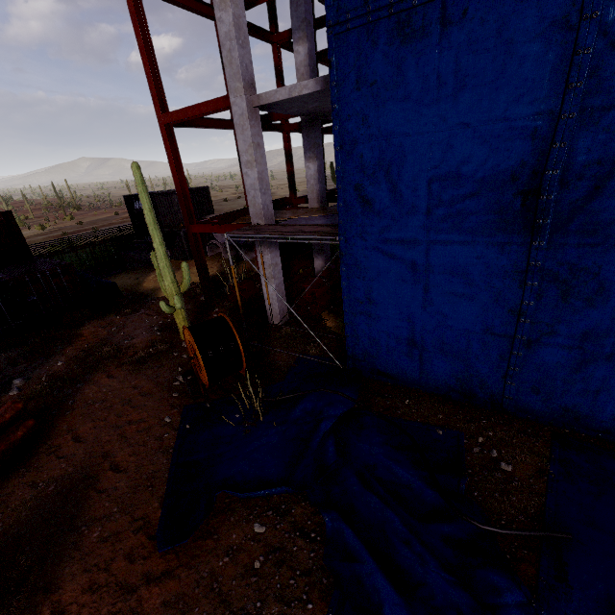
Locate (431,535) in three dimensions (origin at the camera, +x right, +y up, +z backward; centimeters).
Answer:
(199, -366, -493)

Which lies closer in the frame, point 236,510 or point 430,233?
point 236,510

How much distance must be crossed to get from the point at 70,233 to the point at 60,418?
70.5 metres

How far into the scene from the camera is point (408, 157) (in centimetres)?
603

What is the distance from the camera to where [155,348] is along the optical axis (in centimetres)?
1114

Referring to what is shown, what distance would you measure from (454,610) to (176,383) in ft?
27.1

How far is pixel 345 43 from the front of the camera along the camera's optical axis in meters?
5.81

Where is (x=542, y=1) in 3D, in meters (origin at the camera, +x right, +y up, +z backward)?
(3.33, 4.34, -4.36)

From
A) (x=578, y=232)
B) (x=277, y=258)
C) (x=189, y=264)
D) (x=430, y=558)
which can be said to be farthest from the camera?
(x=189, y=264)

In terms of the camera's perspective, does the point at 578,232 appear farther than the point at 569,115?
Yes

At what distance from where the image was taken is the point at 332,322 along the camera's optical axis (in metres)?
11.9

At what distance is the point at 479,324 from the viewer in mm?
6625

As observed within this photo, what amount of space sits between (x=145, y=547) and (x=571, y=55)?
403 inches

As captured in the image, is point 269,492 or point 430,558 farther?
point 269,492

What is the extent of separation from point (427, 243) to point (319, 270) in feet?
29.2

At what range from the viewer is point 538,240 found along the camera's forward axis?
18.0ft

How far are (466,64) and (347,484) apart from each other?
25.0 ft

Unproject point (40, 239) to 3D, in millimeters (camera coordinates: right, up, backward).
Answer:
(-51029, 12964, -58844)

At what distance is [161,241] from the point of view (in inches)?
417

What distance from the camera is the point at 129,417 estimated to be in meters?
8.36

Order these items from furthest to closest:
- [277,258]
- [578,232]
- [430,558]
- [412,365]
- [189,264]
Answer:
1. [189,264]
2. [277,258]
3. [412,365]
4. [578,232]
5. [430,558]

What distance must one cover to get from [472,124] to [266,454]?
753cm

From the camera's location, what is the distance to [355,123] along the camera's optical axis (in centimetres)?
629
